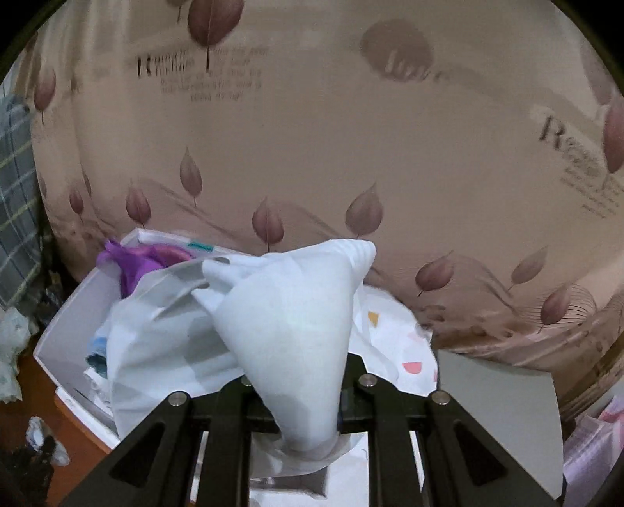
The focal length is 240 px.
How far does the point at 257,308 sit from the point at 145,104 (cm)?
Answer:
That's roughly 41.8 centimetres.
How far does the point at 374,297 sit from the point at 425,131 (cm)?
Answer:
That's roughly 28.6 centimetres.
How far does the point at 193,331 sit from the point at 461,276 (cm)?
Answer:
That's roughly 37.0 centimetres.
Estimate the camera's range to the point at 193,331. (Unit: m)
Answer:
Maybe 0.129 metres.
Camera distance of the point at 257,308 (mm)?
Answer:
Close to 75 millimetres.
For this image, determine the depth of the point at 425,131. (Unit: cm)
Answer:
The depth is 22.1 centimetres.
